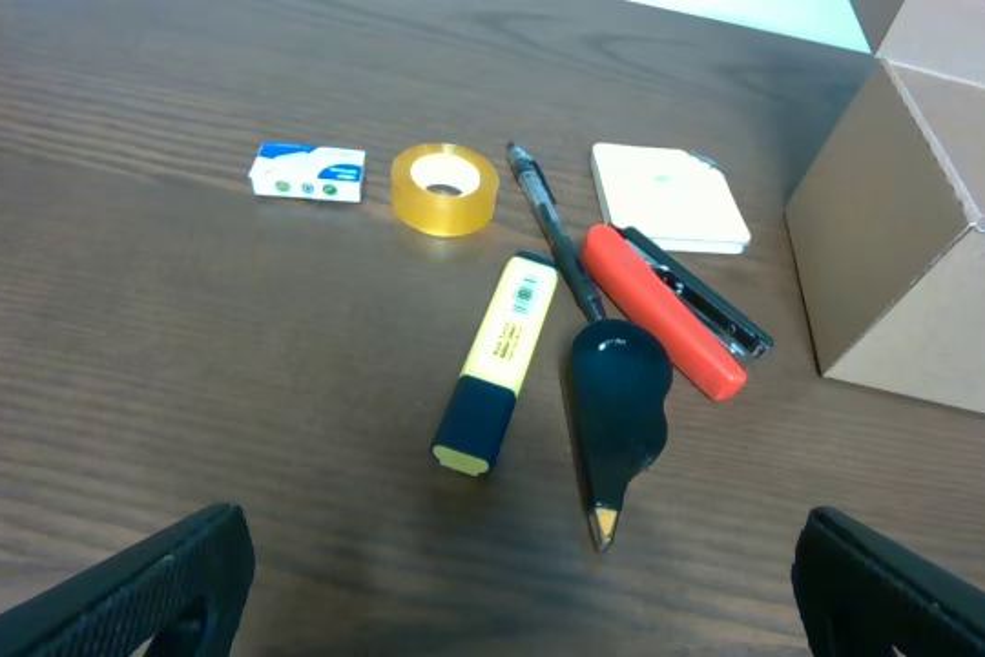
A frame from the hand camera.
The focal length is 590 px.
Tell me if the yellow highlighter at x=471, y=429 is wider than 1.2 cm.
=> yes
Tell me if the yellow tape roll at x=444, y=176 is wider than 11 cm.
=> no
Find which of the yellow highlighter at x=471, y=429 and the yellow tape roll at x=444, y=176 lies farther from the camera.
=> the yellow tape roll
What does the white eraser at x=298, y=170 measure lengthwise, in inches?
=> 2.1 in
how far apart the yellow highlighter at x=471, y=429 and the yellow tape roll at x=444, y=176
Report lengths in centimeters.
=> 15.1 cm
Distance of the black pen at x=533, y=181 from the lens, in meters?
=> 0.329 m
